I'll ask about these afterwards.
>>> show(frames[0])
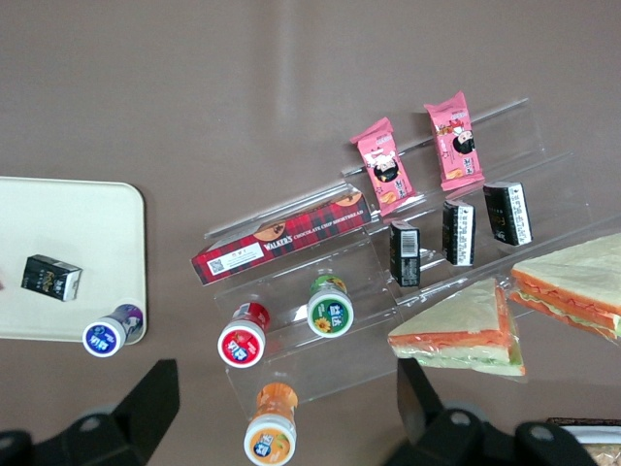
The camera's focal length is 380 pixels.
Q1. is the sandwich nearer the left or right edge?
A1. right

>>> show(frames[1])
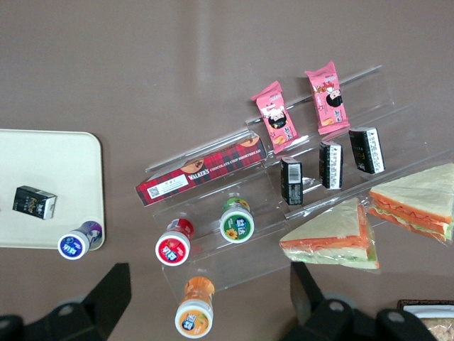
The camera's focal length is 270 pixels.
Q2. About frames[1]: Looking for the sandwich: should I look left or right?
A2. right

